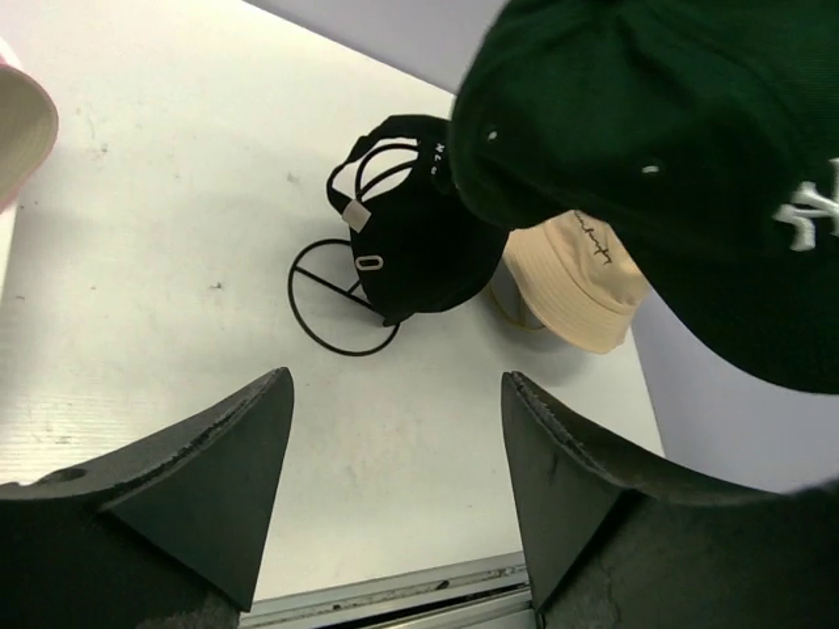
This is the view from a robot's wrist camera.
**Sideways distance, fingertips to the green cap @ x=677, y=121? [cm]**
8.6 centimetres to the right.

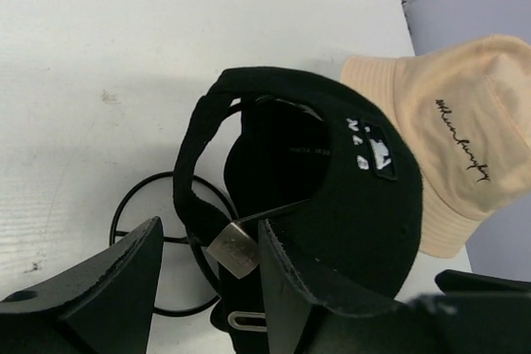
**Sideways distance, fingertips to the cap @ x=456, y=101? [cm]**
23.0 centimetres to the right.

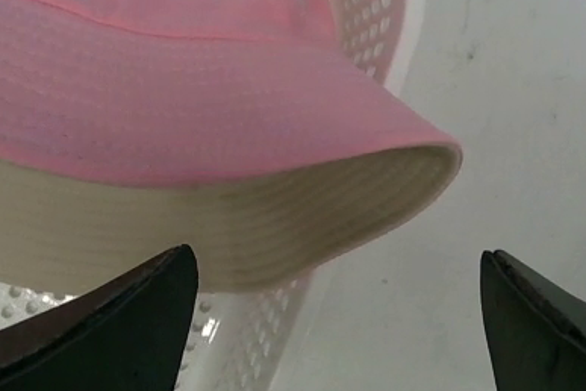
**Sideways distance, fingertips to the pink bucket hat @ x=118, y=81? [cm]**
6.6 centimetres to the left.

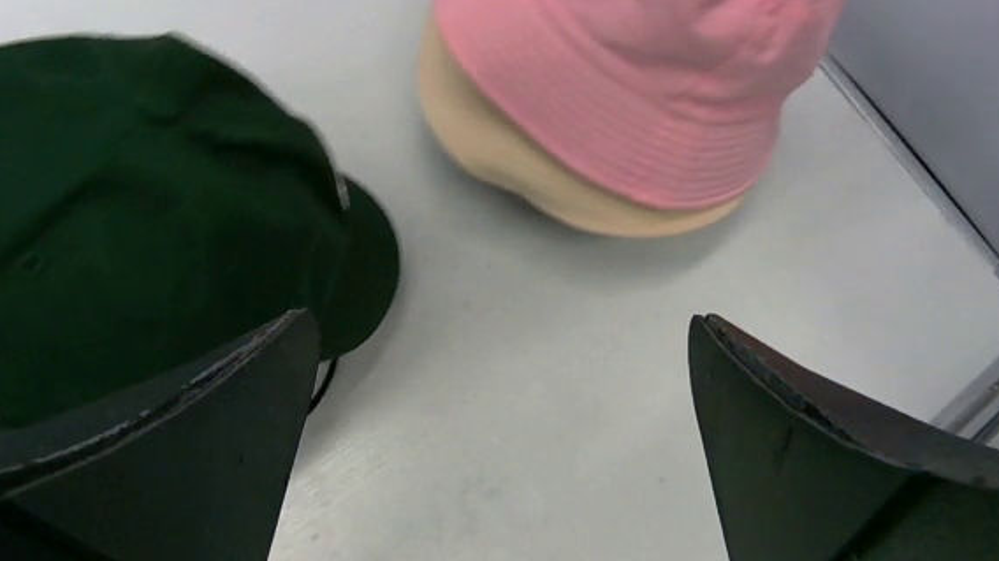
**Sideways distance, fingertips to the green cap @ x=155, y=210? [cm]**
12.7 centimetres to the left.

